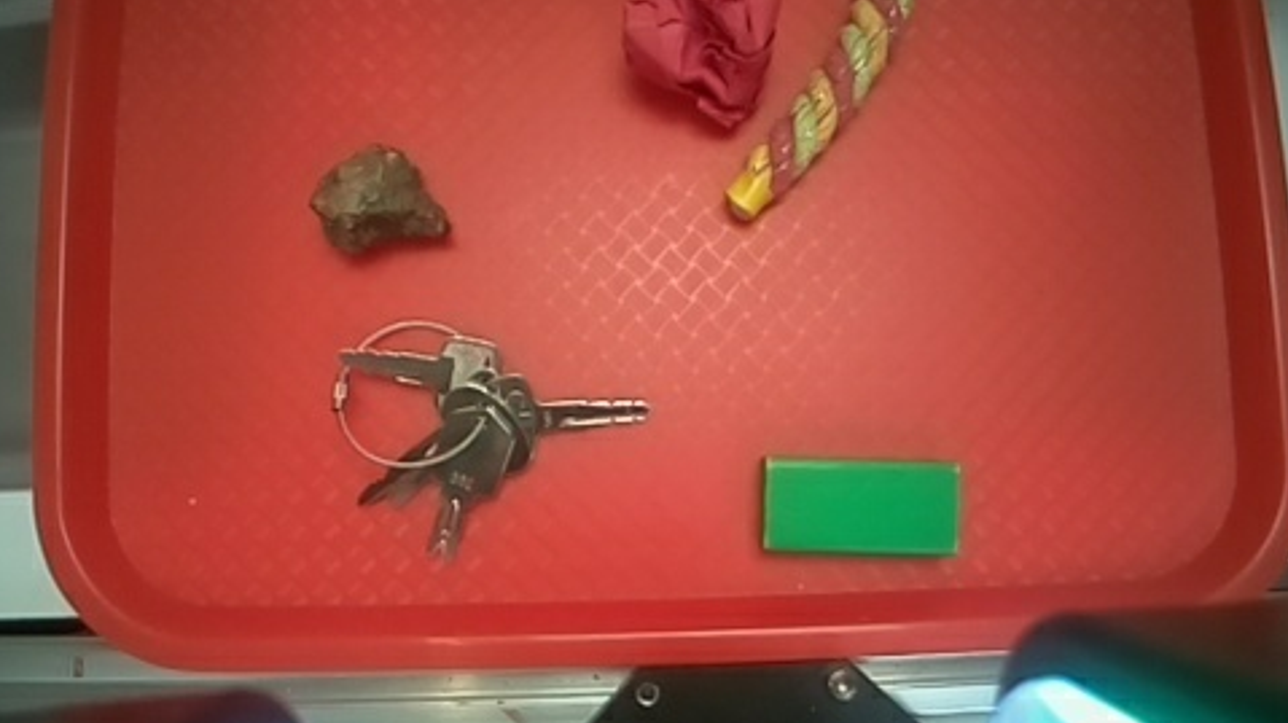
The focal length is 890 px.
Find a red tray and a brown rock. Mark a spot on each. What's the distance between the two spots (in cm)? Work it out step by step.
Red tray: at (1125, 310), depth: about 29.0 cm
Brown rock: at (377, 200), depth: about 26.5 cm
Gap across the image: about 24.1 cm
Depth gap = 29.0 - 26.5 = 2.5 cm
Straight-line distance = sqrt(gap across the image^2 + depth gap^2) = sqrt(24.1^2 + 2.5^2) = 24.2 cm
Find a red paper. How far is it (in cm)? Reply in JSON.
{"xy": [705, 28], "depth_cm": 26.3}
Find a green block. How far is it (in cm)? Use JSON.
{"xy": [861, 506], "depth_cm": 27.7}
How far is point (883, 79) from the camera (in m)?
0.294
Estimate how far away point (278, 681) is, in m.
0.276
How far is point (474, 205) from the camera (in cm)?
29.0
